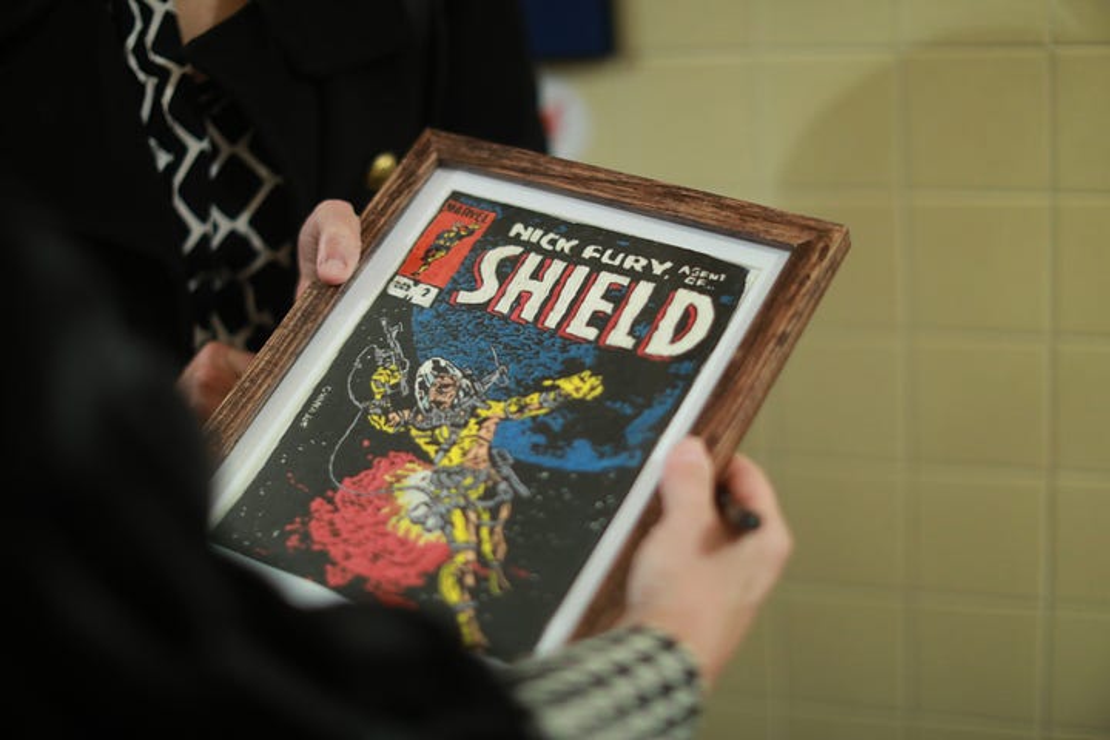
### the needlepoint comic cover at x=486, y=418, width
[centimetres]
about 16.4 cm

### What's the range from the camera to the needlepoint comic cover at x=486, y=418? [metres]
about 0.910 m

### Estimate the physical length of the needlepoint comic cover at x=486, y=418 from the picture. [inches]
about 9.8 in

